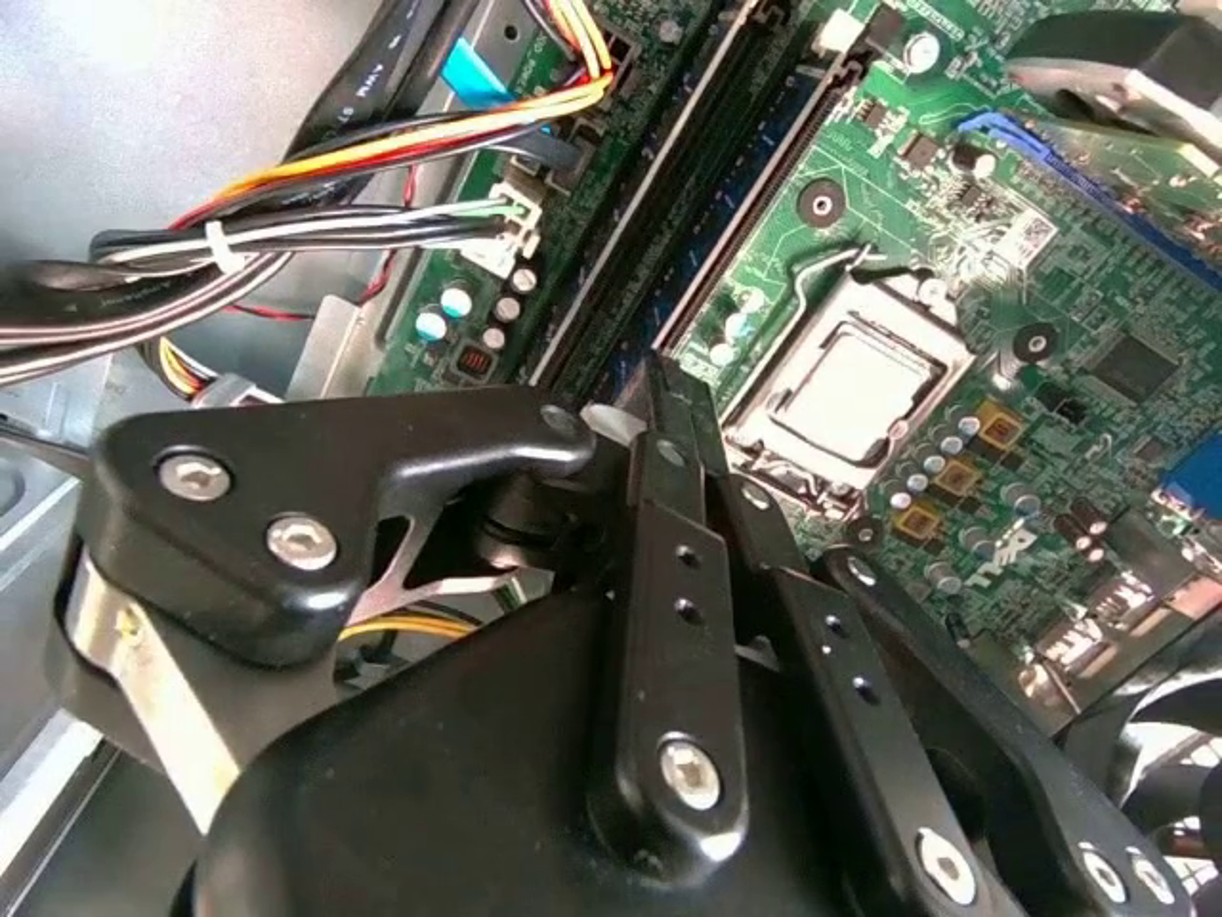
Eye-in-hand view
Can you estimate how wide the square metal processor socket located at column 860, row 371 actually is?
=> Approximately 5.9 centimetres.
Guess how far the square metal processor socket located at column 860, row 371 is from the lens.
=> 20.6 centimetres.
